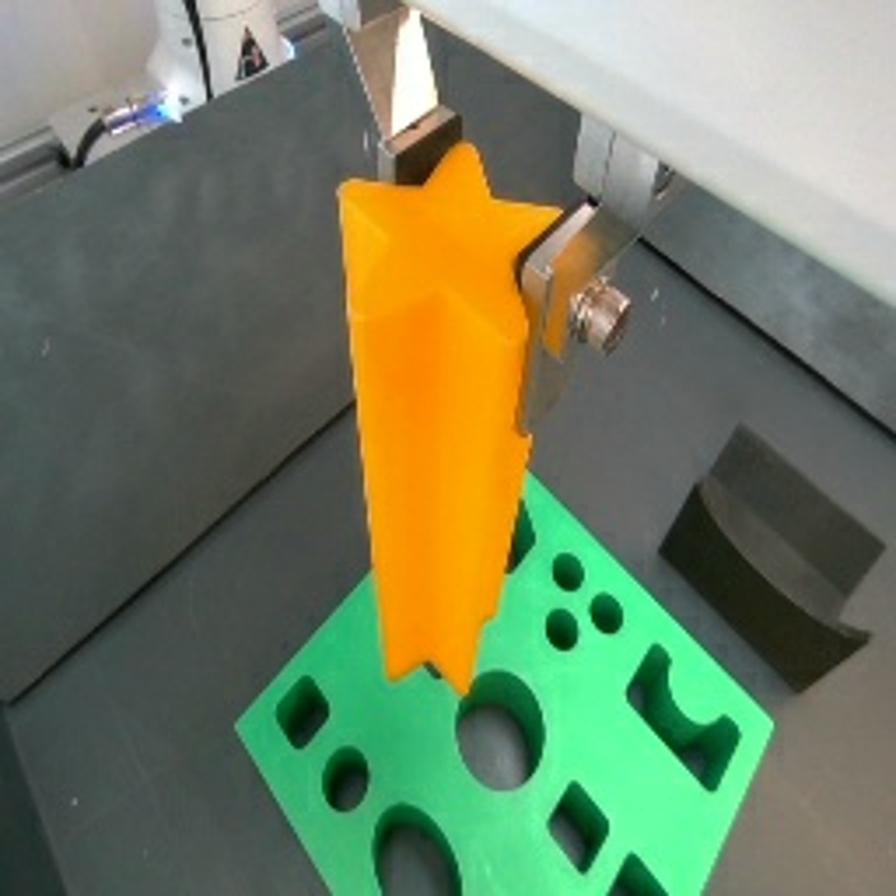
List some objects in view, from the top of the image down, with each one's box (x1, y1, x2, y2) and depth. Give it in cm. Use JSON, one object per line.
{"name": "black arch-shaped block", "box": [662, 427, 882, 690], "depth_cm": 43.0}
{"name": "green board with holes", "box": [238, 476, 774, 896], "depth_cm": 32.0}

